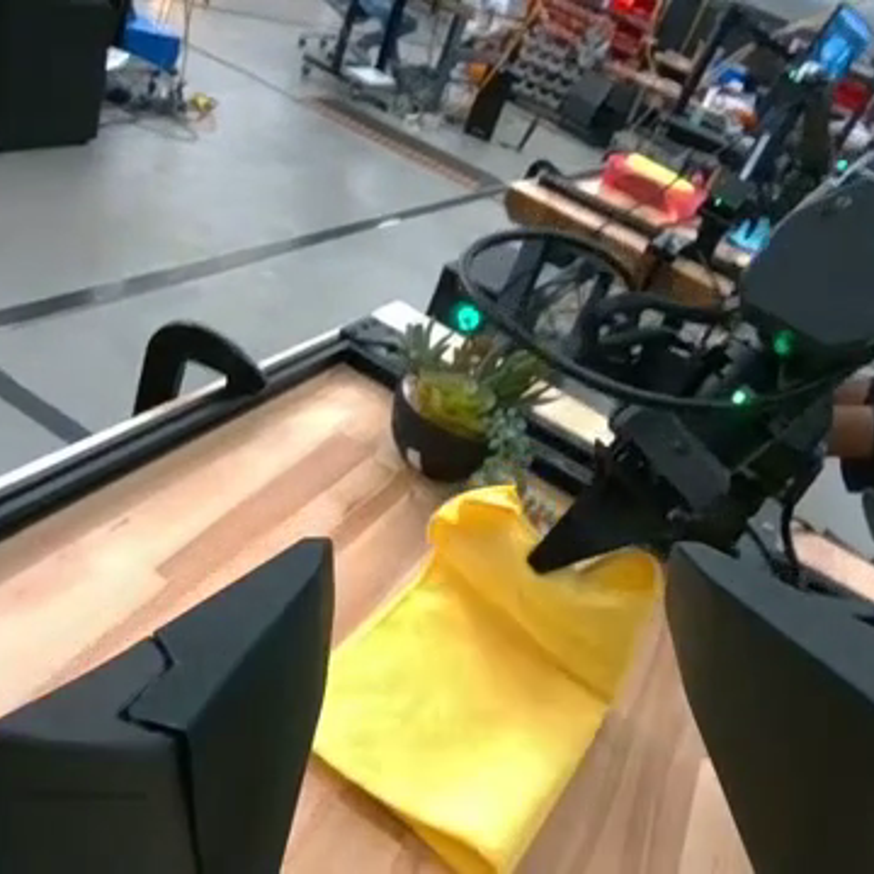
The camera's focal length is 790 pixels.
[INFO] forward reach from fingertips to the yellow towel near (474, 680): 0.303 m
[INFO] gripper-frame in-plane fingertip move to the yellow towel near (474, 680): right: 0.007 m, down: 0.243 m
